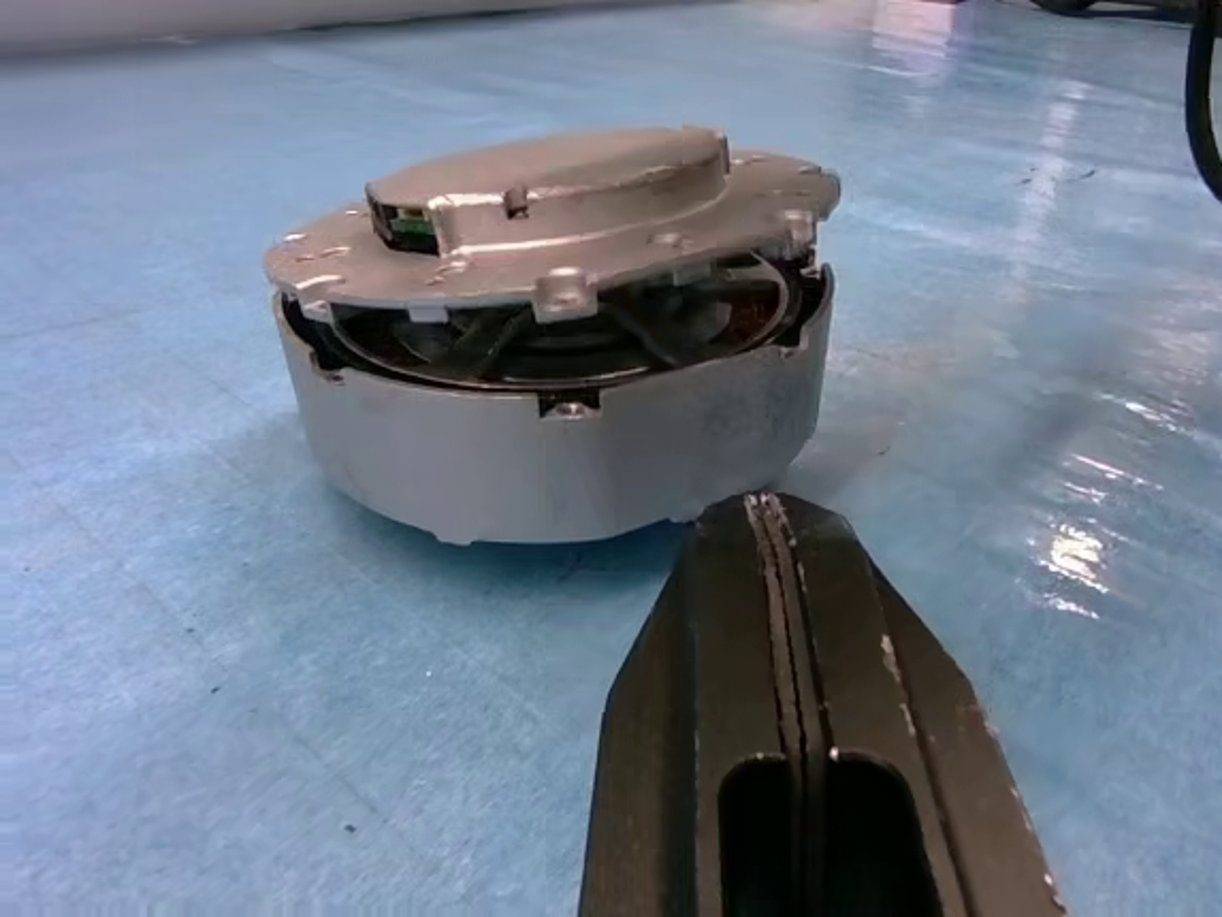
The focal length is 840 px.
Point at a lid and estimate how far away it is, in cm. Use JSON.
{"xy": [553, 212], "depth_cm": 10.6}
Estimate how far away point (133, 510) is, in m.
0.129
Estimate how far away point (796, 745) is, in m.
0.062
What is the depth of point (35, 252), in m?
0.204
